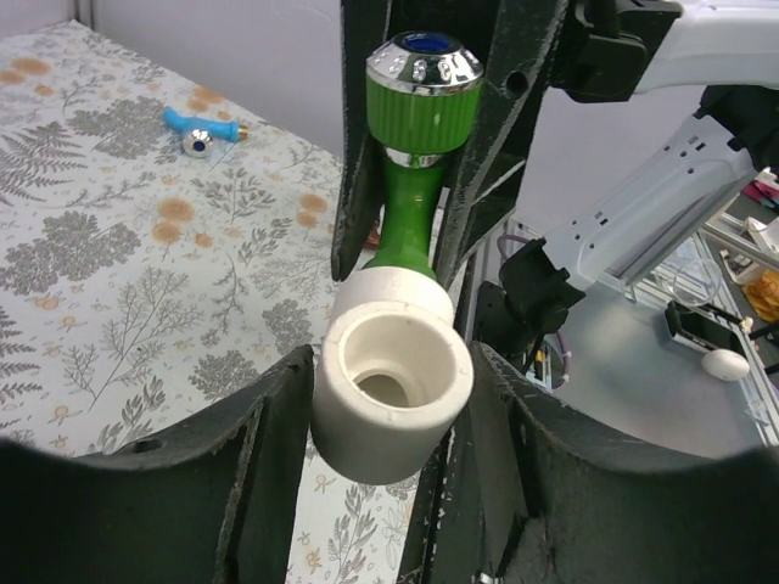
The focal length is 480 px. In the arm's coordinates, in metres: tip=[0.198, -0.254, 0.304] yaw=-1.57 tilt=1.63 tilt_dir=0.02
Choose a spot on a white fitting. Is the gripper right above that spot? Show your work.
White fitting: at (396, 368)
Spot straight below the gripper: (390, 356)
Error right in the image ≈ -0.005 m
Error up in the image ≈ -0.018 m
Image right, in the arm's axes = (cos(yaw), sin(yaw)) = (cos(-1.57), sin(-1.57)) = (0.001, -1.000)
Image up, in the arm's axes = (-sin(yaw), cos(yaw)) = (1.000, 0.001)
Move = error right · image right + error up · image up = -0.005 · (0.001, -1.000) + (-0.018) · (1.000, 0.001) = (-0.018, 0.005) m
Goal = tip + move = (0.198, -0.254) + (-0.018, 0.005) = (0.180, -0.249) m
Distance to move = √((-0.018)² + 0.005²) = 0.019 m
Lined up (within 0.02 m)? 0.019 < 0.02, so yes
